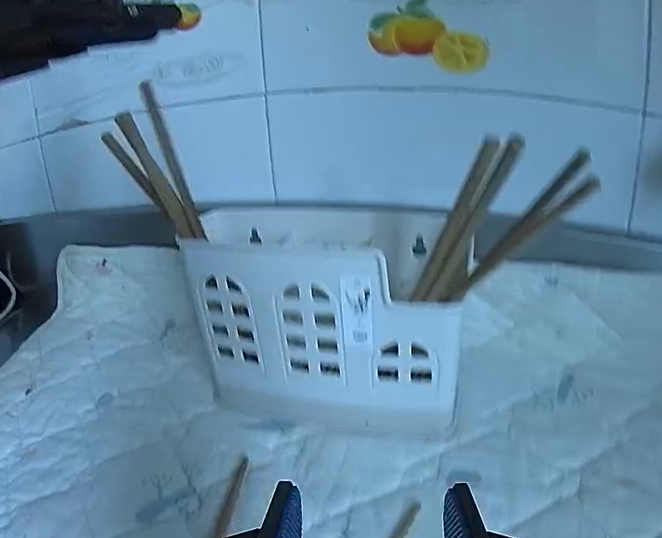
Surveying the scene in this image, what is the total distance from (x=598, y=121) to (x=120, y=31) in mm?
352

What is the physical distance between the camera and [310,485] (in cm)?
30.2

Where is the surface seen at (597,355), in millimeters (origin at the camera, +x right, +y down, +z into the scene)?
(236, 68, 394)

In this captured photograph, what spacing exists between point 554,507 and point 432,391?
0.113 m

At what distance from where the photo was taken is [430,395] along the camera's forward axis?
12.77 inches

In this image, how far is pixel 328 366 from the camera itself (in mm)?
332

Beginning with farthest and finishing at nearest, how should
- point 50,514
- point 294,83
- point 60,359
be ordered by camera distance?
point 60,359 > point 294,83 > point 50,514

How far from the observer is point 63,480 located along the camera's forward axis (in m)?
0.314

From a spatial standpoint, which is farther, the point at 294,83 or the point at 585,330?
the point at 294,83

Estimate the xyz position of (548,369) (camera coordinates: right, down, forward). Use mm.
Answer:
(186, 81, 393)

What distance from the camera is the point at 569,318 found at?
395 mm

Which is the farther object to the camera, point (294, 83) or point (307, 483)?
point (294, 83)

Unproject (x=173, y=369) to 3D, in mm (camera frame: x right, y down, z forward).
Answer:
(-146, 88, 436)

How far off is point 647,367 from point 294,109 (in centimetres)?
39.4

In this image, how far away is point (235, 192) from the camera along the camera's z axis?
0.502 metres

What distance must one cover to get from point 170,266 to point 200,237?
0.201 meters

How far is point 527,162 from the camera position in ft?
1.305

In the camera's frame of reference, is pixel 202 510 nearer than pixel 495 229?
Yes

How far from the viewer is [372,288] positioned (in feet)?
0.972

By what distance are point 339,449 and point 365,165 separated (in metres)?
0.251

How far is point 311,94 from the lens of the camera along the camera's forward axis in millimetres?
435

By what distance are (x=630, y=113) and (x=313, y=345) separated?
12.48 inches

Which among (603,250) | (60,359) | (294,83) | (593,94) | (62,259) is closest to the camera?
(593,94)
